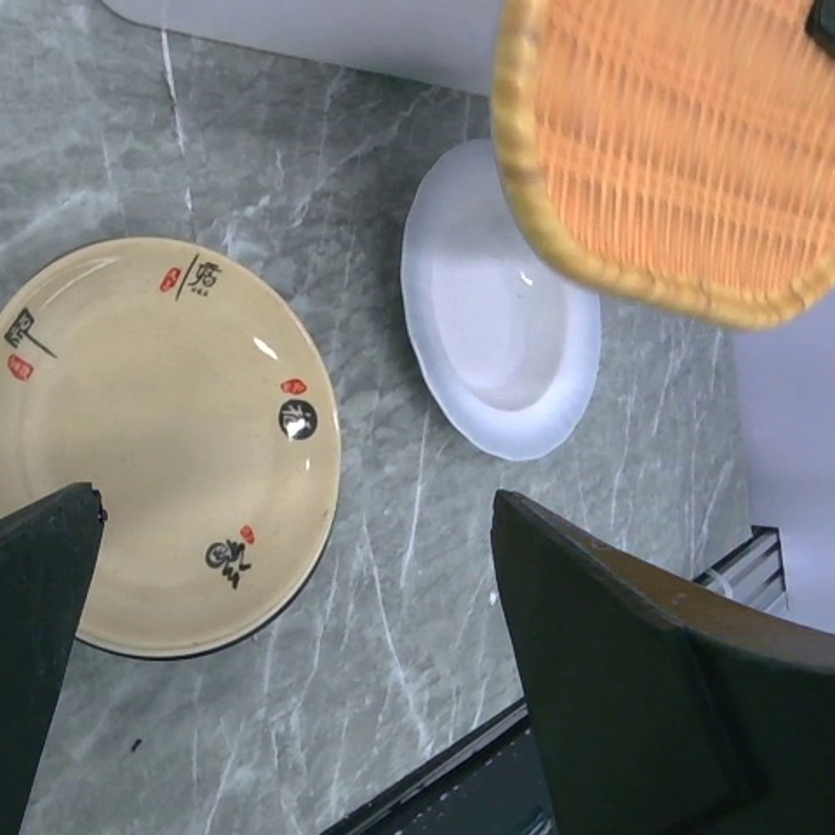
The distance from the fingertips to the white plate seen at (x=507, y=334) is 31.3 centimeters.
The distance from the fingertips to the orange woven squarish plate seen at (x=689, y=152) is 16.7 centimeters.
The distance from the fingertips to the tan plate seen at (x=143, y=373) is 13.5 centimeters.
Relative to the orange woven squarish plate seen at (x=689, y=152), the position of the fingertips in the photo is lower.
